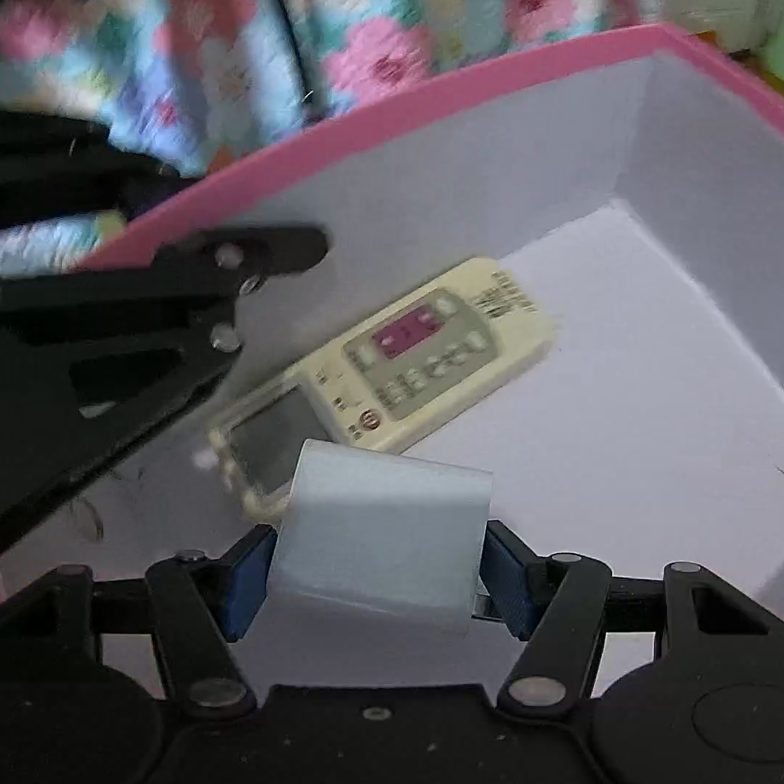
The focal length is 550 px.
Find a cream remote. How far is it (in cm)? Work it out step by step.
Pixel: (393, 379)
Opposite edges: (227, 481), (528, 297)
Size in the image = √((528 - 227)² + (481 - 297)²) = 353 px
Real size ≈ 14.8 cm
Depth = focal length · real size / size in the image = 550 · 14.8 / 353 = 23.1 cm
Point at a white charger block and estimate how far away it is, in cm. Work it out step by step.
Pixel: (381, 537)
Opposite edges: (283, 522), (479, 557)
Size in the image = √((479 - 283)² + (557 - 522)²) = 199 px
Real size ≈ 4.8 cm
Depth = focal length · real size / size in the image = 550 · 4.8 / 199 = 13.3 cm
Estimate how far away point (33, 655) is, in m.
0.057
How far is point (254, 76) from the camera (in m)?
0.622
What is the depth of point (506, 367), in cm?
21.5
